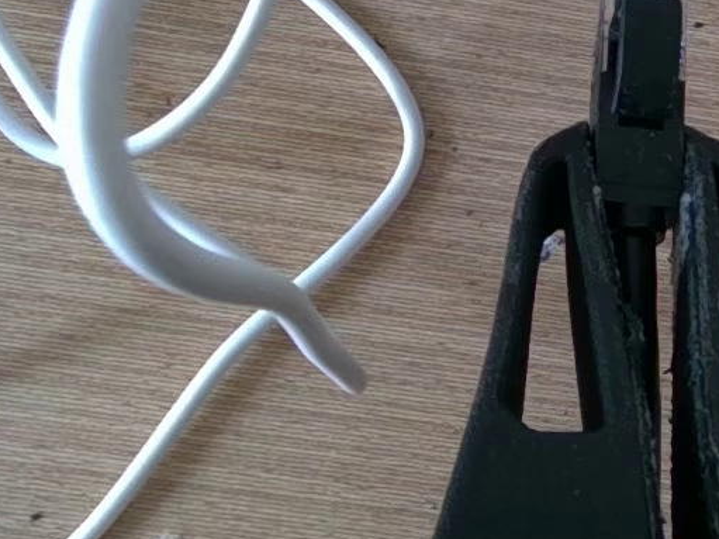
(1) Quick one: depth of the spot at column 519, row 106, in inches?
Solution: Approximately 6.0 in.
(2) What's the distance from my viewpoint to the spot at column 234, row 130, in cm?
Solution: I'd estimate 15.9 cm.
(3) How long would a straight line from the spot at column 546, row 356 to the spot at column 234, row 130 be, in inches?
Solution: roughly 2.5 in
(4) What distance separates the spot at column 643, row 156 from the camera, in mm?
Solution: Estimated at 109 mm.
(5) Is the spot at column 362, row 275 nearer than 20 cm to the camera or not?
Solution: Yes
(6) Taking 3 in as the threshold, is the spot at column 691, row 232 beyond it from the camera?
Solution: Yes
